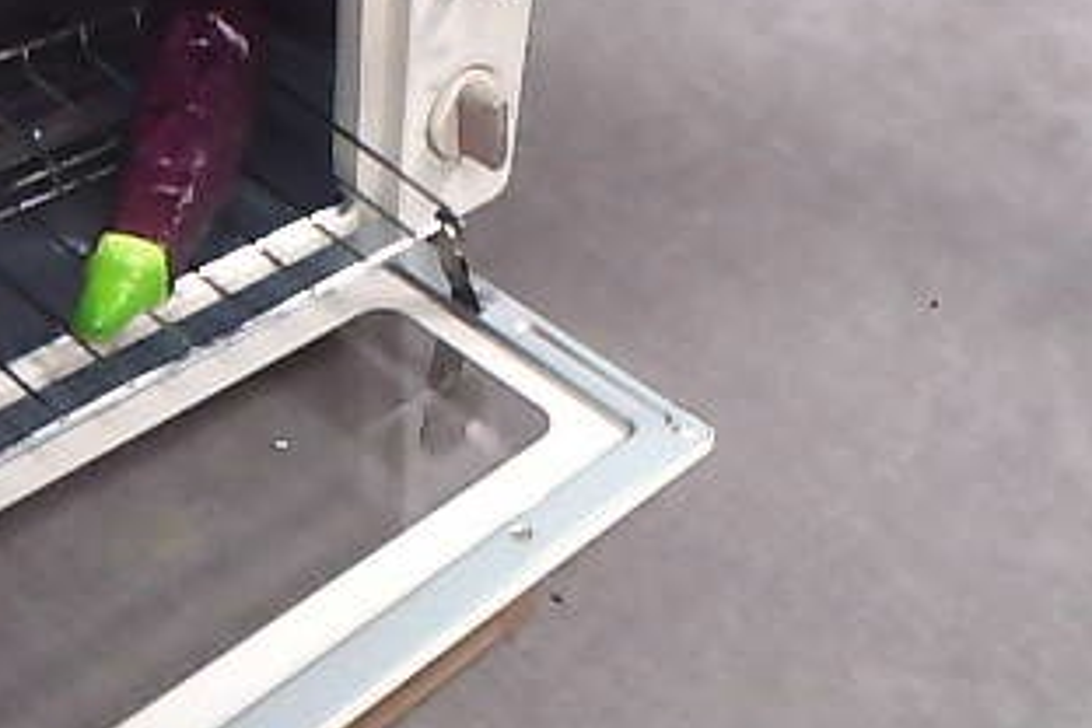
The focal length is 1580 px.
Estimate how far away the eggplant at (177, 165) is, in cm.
49.4
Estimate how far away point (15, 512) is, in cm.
53.4
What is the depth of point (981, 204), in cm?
75.9
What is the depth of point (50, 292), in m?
0.570
